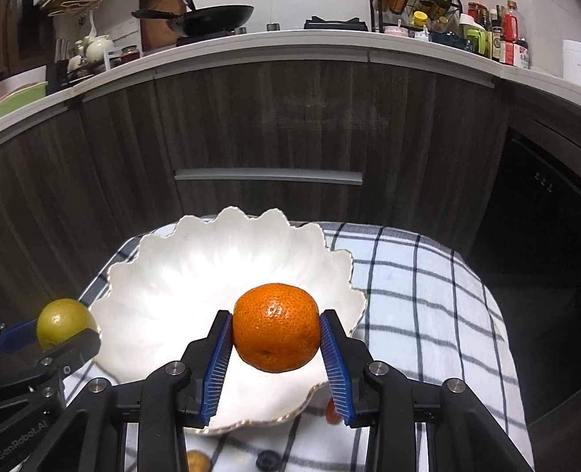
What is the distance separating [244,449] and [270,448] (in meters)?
0.022

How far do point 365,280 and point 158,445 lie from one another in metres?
0.326

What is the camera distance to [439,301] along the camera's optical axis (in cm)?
29.8

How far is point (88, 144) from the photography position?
0.767m

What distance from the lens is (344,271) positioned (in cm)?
28.0

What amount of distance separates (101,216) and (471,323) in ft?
3.873

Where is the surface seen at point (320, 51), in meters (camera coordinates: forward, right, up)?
(0.538, 0.078, 0.441)

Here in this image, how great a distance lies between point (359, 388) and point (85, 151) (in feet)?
3.615

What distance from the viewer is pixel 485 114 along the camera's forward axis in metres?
0.533

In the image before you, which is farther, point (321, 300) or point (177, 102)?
point (177, 102)

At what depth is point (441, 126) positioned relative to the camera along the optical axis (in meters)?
0.590

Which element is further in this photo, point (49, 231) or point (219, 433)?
point (49, 231)

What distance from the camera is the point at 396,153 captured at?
0.664 metres

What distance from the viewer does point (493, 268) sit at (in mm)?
606

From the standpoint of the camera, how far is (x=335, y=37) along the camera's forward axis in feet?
1.612

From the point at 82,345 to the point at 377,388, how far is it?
0.154m

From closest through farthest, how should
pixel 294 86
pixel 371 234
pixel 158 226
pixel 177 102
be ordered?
pixel 371 234, pixel 294 86, pixel 177 102, pixel 158 226

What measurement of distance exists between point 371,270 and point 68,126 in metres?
1.024

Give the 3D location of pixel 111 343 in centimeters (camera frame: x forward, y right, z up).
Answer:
(21.2, -17.8, -10.7)

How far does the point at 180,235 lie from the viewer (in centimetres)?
34.1

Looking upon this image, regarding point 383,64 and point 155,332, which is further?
point 383,64

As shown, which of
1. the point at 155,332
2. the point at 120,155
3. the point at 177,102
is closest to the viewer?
the point at 155,332

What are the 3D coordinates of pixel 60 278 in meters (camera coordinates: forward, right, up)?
(0.697, -0.809, -0.143)
